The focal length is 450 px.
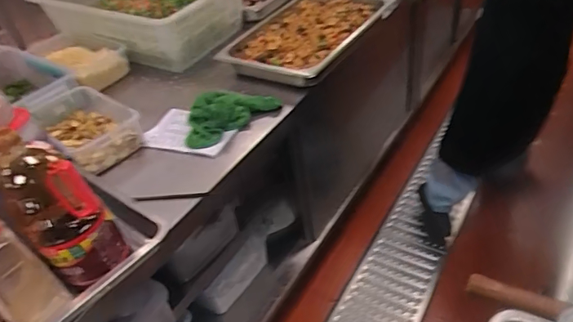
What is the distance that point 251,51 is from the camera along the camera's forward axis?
128.3 centimetres

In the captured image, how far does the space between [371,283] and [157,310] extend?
2.910ft

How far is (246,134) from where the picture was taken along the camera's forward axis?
1055 mm

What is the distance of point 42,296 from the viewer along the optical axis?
741 mm

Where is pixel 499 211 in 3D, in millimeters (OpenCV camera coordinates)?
(825, 193, 1666)

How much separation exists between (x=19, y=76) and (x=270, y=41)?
66.5 cm

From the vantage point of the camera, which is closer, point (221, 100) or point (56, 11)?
point (221, 100)

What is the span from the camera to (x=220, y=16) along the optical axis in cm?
147.2

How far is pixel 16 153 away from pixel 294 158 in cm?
81.4

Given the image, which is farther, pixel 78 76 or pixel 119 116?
pixel 78 76

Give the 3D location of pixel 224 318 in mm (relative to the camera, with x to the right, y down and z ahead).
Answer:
(-187, 479, 1387)

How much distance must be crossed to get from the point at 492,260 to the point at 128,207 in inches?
52.13

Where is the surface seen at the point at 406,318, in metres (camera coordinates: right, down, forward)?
(0.414, 0.544, 1.510)

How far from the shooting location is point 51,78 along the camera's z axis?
1.25 meters

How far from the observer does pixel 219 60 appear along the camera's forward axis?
49.25 inches

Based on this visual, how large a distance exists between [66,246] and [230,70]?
0.70 m

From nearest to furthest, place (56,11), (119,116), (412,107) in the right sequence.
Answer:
(119,116)
(56,11)
(412,107)

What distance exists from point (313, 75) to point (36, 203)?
66.0 centimetres

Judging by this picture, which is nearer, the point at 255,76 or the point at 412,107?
the point at 255,76

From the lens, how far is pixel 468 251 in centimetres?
165.8

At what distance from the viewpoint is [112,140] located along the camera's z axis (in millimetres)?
1052

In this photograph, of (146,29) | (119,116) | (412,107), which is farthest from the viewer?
(412,107)

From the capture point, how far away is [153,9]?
143.6cm
